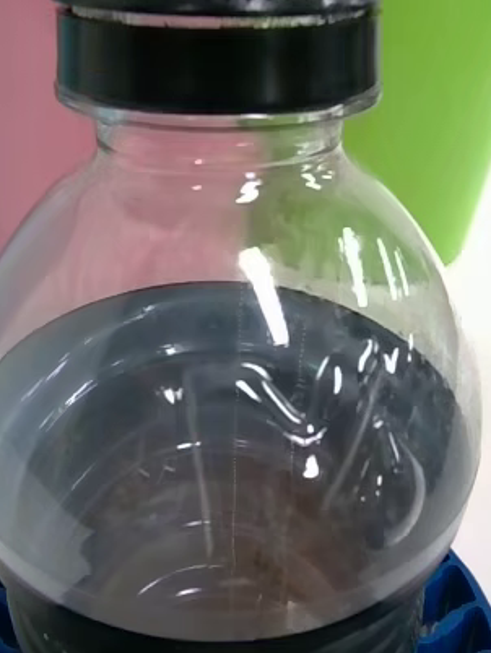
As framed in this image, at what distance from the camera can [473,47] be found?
28.9cm

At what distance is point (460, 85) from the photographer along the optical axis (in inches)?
11.77

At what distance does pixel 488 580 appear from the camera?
8.16 inches

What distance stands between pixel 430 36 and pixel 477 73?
0.107ft

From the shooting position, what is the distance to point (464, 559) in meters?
0.214

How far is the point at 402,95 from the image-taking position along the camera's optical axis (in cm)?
29.8

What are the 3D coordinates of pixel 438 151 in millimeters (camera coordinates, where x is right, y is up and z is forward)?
(95, 86, 318)

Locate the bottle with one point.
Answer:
(221,460)

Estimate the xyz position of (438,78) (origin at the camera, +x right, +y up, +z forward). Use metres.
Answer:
(0.088, 0.113, 0.295)

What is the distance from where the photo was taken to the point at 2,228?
0.240 metres

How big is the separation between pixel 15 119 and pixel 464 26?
0.196 m

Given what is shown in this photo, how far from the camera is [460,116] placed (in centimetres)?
31.0

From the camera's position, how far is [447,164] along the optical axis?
0.326 meters
